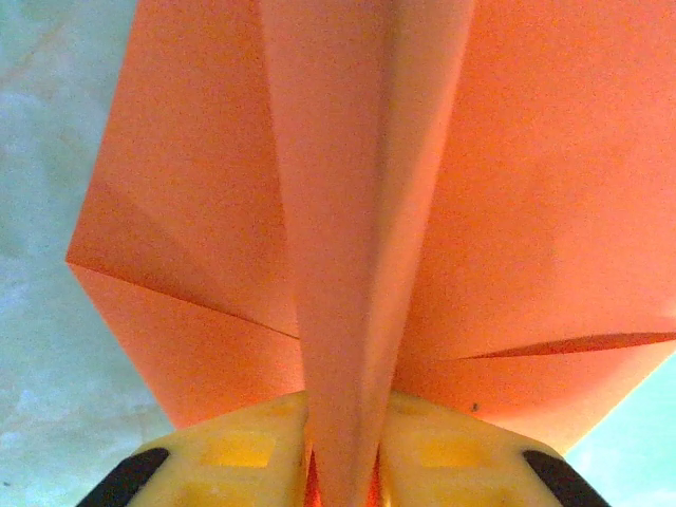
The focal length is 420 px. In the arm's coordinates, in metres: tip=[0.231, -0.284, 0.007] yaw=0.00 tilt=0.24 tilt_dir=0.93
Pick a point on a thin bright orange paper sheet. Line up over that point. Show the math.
Thin bright orange paper sheet: pixel (261, 210)
Where the gripper would land: (342, 382)
Error right in the image ≈ -0.016 m
Error up in the image ≈ 0.041 m
Image right, in the arm's axes = (cos(yaw), sin(yaw)) = (cos(0.00), sin(0.00)) = (1.000, 0.000)
Image up, in the arm's axes = (-sin(yaw), cos(yaw)) = (0.000, 1.000)
Move = error right * image right + error up * image up = -0.016 * (1.000, 0.000) + 0.041 * (0.000, 1.000) = (-0.016, 0.041) m
Goal = tip + move = (0.231, -0.284) + (-0.016, 0.041) = (0.215, -0.243) m
Length of the move = sqrt((-0.016)^2 + 0.041^2) = 0.044 m
Lined up before the move (within 0.02 m)? 0.044 >= 0.02, so no
